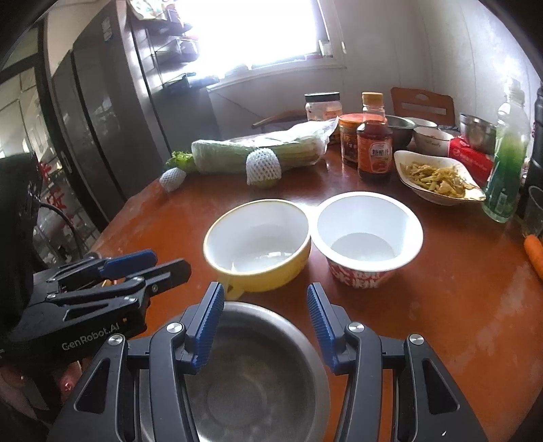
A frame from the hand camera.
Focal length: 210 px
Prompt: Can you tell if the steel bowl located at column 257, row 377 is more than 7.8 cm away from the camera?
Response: Yes.

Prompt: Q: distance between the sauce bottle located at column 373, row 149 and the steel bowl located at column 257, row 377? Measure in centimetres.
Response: Approx. 33.3 cm.

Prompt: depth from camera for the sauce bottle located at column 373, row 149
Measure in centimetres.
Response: Approx. 28.0 cm.

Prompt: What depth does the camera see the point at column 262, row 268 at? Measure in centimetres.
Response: Approx. 23.4 cm.

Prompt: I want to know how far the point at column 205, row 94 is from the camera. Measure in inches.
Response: Approx. 44.4 in.

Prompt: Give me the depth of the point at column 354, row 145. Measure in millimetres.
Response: Approx. 347 mm.

